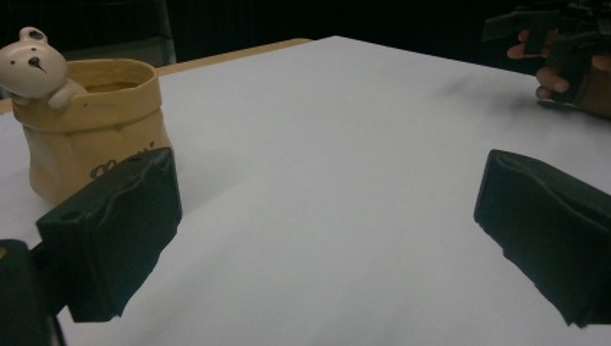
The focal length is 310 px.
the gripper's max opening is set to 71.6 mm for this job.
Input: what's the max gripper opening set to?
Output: the max gripper opening is set to 71.6 mm.
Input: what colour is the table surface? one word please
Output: white
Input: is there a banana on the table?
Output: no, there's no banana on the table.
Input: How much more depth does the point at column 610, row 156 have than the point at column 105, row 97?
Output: By about 14.0 cm.
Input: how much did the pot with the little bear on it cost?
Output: i can't tell its price from the photo.
